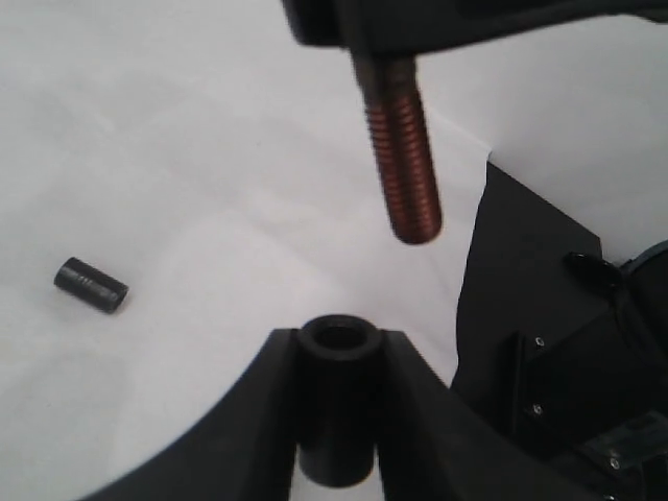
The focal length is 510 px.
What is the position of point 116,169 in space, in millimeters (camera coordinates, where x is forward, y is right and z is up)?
(340, -143, 38)

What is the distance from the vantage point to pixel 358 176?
46.7cm

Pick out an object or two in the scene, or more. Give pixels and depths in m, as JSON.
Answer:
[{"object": "black sleeve", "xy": [336, 387], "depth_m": 0.101}]

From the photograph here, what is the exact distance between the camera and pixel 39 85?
1.168 feet

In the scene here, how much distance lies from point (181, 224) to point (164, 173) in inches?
1.78

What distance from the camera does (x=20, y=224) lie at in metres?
0.284

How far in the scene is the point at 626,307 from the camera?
1.114 feet

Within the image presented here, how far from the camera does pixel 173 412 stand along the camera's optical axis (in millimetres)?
258

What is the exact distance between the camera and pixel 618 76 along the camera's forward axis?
0.537 metres

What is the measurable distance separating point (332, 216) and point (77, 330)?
20.7 centimetres

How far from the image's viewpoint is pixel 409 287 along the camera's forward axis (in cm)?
40.3

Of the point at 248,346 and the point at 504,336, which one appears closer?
the point at 248,346

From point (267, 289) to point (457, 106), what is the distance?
1.273ft

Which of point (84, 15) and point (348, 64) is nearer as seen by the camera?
point (84, 15)

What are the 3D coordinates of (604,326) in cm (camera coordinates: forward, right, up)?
(35.3, 18.3, -6.7)

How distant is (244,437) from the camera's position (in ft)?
0.241

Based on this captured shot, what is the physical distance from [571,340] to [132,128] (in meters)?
0.351

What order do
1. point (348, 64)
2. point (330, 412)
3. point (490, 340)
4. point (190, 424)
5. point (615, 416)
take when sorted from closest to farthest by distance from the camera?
point (330, 412)
point (190, 424)
point (615, 416)
point (490, 340)
point (348, 64)
